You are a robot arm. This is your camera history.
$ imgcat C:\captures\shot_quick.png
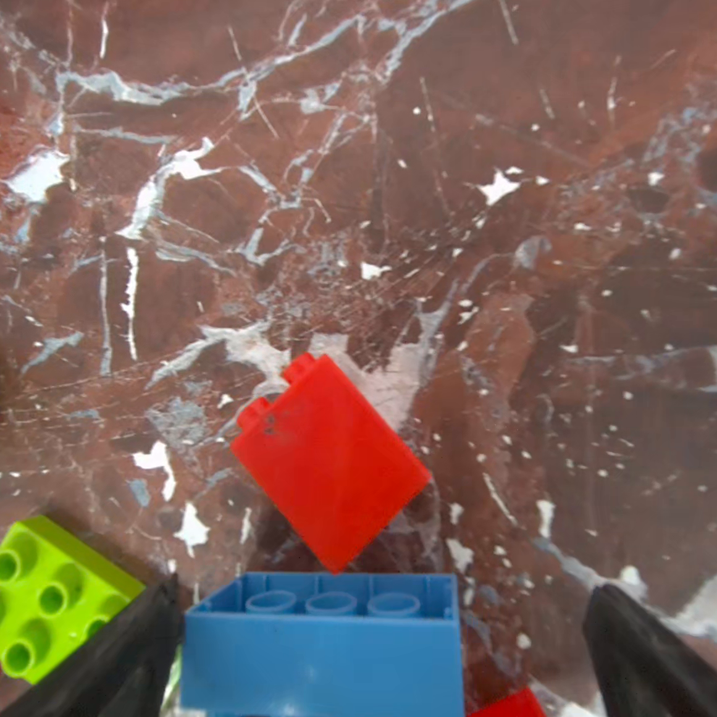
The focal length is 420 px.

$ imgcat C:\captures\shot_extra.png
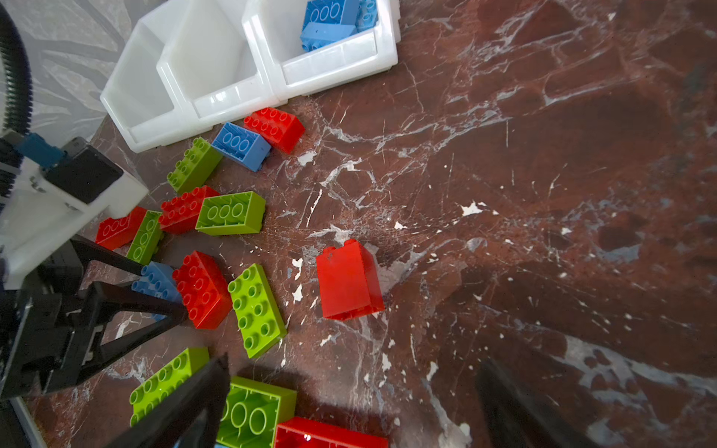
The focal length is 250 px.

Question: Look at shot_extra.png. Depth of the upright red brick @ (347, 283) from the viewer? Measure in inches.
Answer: 6.1 inches

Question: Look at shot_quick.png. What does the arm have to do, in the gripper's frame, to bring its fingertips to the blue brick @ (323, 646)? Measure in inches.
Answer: 0.4 inches left, then 0.0 inches down, then 0.3 inches back

